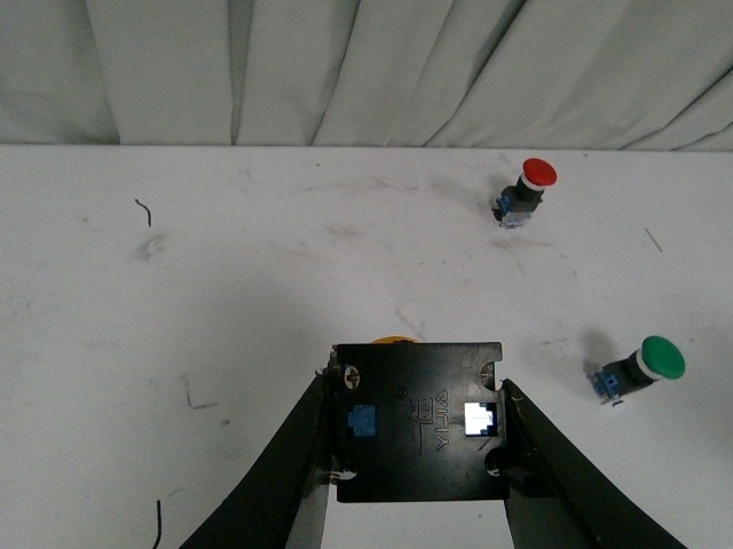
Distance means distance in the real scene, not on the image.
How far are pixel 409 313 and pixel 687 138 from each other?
1.815ft

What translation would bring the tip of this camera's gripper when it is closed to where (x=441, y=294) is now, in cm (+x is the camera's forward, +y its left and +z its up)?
(34.0, -6.2, 0.8)

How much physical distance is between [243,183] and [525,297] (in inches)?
12.10

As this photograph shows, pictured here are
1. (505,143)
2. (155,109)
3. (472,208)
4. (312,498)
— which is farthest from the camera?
(505,143)

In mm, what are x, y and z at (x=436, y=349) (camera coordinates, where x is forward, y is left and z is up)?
(91, -14, -14)

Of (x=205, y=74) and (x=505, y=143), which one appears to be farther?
(x=505, y=143)

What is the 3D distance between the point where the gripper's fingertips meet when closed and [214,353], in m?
0.283

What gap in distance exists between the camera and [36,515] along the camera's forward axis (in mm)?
270

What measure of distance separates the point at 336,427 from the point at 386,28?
37.1cm

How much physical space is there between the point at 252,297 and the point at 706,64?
0.574 metres

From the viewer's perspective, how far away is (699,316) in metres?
0.516

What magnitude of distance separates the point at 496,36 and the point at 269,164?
25.4cm

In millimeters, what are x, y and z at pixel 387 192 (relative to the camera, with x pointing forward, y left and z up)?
(500, -22, 97)

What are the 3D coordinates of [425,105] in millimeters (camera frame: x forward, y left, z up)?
(479, -61, 185)

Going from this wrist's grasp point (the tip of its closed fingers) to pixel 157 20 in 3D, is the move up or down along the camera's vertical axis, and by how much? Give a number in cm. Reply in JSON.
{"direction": "up", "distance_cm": 21.2}

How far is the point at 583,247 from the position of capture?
1.744 ft

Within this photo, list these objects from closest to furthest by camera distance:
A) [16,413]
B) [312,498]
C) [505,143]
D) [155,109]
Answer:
[312,498] < [16,413] < [155,109] < [505,143]

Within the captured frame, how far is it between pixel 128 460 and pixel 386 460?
280mm

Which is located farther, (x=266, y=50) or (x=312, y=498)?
(x=266, y=50)

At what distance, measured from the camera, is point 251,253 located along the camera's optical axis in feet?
1.353

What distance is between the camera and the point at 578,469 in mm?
72

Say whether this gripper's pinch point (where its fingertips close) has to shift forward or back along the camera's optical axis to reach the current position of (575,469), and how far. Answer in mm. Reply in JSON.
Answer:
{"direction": "back", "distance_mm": 30}

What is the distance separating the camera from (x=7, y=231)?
1.198 ft

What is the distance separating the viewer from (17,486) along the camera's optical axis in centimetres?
27.6

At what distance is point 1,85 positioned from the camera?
0.357 meters

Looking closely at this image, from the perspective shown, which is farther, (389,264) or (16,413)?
(389,264)

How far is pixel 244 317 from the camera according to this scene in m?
0.376
